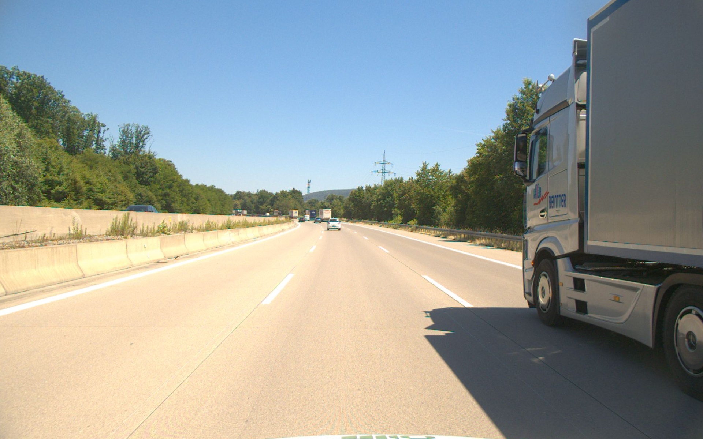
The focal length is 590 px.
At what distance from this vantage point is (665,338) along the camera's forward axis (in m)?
5.86

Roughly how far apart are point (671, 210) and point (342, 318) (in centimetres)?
507

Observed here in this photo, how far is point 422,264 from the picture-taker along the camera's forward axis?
21.1 metres

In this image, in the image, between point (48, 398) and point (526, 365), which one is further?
point (526, 365)

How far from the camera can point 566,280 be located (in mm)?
8421

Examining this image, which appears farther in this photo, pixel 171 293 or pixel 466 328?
pixel 171 293

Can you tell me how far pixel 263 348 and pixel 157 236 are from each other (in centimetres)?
1994

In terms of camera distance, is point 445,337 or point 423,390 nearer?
point 423,390

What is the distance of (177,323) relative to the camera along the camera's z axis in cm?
872

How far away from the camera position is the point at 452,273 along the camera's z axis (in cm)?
1750

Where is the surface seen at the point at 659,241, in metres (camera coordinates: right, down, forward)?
(3.00, 0.25, 5.87)

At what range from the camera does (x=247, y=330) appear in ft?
26.6

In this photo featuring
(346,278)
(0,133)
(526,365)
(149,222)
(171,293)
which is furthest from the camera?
(0,133)

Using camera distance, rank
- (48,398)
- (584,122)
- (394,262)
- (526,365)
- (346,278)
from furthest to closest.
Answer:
(394,262), (346,278), (584,122), (526,365), (48,398)

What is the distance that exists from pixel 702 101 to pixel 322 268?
1455 cm

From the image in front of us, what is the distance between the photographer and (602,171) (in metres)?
7.22

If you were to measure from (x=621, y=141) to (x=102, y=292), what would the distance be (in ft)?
33.9

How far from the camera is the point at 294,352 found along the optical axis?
22.5ft

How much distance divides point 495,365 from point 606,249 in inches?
77.6

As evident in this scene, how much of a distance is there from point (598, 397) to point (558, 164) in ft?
14.1

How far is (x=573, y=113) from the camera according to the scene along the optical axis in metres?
8.31

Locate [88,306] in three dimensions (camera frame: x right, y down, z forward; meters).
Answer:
(-4.81, 1.54, 10.57)

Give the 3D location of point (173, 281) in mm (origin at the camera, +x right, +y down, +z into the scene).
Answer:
(-4623, 1562, 14877)
